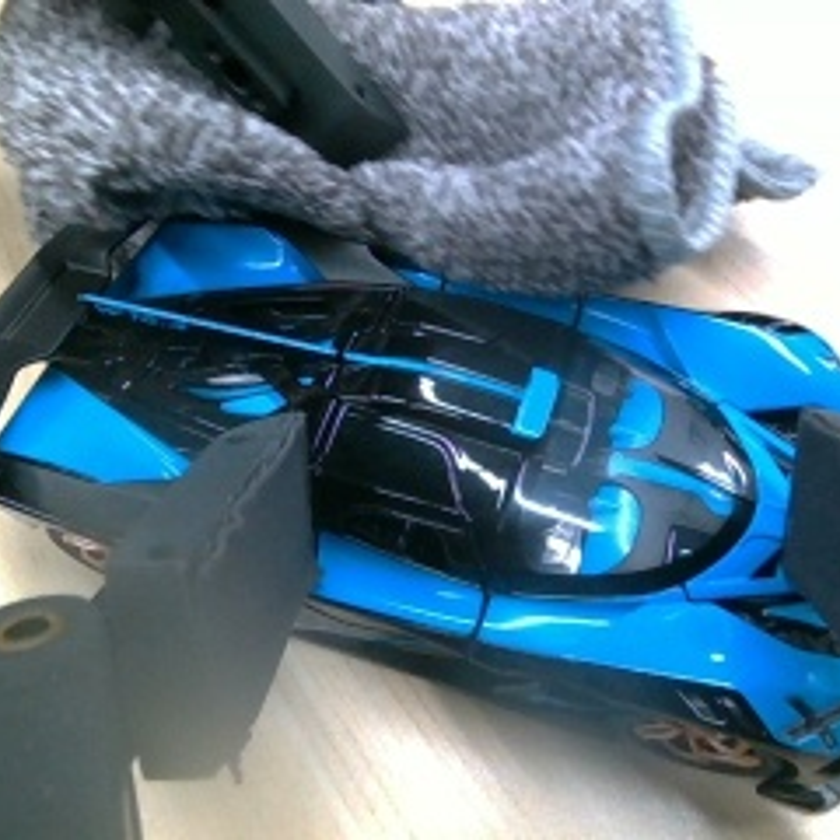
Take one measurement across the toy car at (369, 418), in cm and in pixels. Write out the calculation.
Physical size ≈ 12.5 cm
Opposite edges: (8, 294), (779, 560)
Size in the image = √((779 − 8)² + (560 − 294)²) = 816 px
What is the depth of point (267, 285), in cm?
12.7
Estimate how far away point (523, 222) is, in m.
0.12
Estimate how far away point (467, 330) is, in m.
0.11
